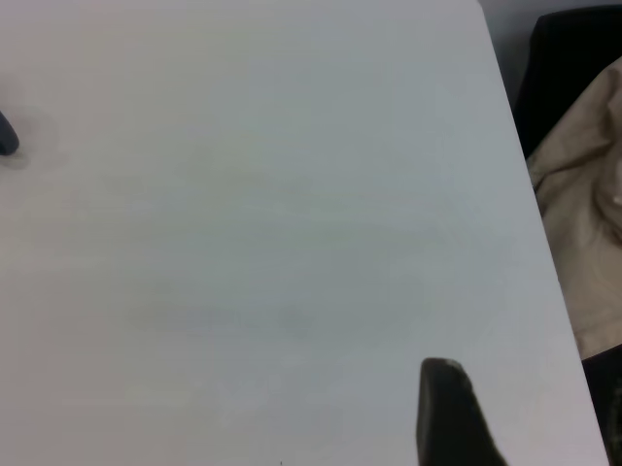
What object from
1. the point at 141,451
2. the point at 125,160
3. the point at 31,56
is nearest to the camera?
the point at 141,451

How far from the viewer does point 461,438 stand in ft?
0.300

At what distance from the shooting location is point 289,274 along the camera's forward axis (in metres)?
0.525

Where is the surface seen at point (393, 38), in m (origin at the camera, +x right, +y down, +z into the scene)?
(0.101, -0.231, 0.686)

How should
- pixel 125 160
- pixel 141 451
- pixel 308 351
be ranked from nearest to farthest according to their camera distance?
pixel 141 451, pixel 308 351, pixel 125 160

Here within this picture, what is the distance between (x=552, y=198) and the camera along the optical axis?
76.5 cm

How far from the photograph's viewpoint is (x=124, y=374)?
1.543ft

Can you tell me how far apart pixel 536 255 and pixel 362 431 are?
237mm

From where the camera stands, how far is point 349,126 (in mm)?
615

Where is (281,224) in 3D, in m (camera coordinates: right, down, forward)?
(-0.023, -0.012, 0.550)

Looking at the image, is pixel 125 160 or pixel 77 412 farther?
pixel 125 160

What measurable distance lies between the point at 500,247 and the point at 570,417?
159mm

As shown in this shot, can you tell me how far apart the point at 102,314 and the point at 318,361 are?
0.602 ft

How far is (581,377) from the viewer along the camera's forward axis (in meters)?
0.499

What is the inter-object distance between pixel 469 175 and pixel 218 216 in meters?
0.254

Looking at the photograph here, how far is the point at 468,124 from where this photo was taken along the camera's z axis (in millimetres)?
629

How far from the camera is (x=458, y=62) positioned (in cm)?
67.4

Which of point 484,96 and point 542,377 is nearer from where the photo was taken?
point 542,377

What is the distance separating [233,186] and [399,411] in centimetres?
25.4

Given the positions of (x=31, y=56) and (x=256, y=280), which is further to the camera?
(x=31, y=56)

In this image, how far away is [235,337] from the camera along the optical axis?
19.37 inches

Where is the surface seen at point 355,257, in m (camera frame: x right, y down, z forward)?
(0.045, 0.018, 0.539)

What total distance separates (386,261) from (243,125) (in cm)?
20.5
